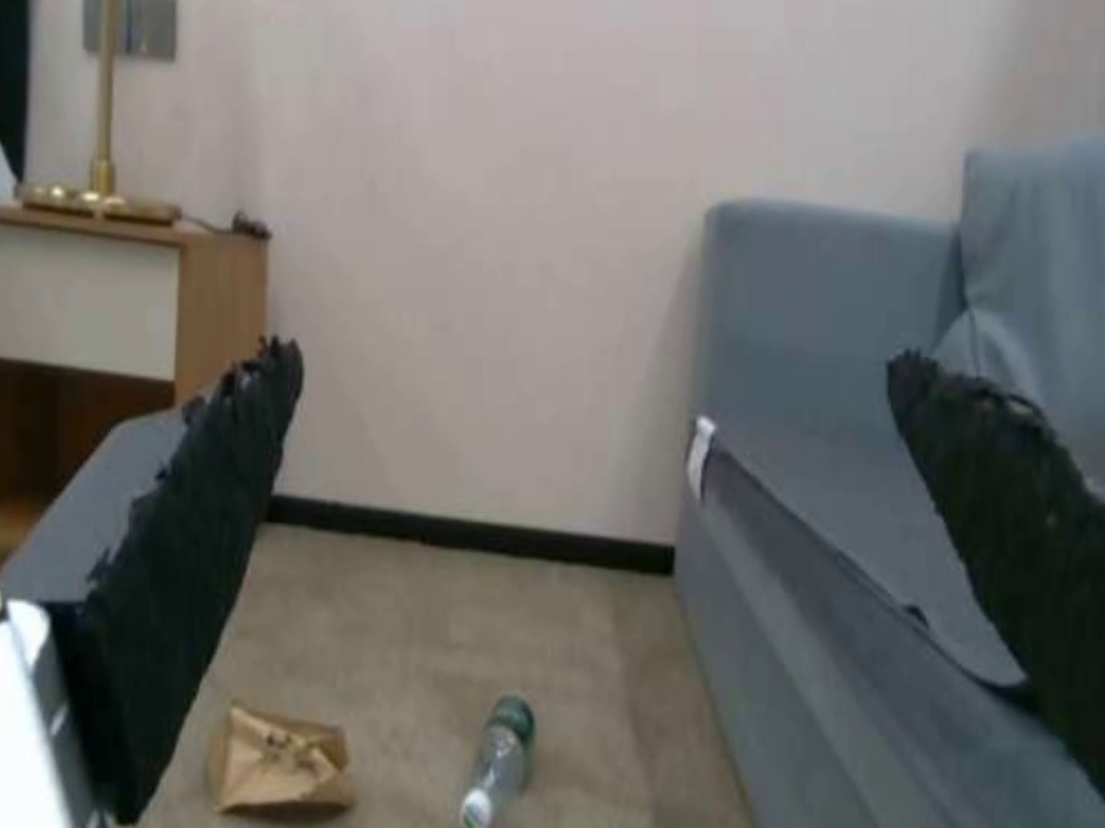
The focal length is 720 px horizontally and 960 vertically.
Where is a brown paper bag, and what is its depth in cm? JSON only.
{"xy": [275, 760], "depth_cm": 75.6}
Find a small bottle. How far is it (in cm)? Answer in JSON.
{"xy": [497, 744], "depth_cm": 83.0}
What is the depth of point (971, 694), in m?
0.437
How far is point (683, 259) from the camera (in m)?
1.413
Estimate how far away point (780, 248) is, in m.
1.267
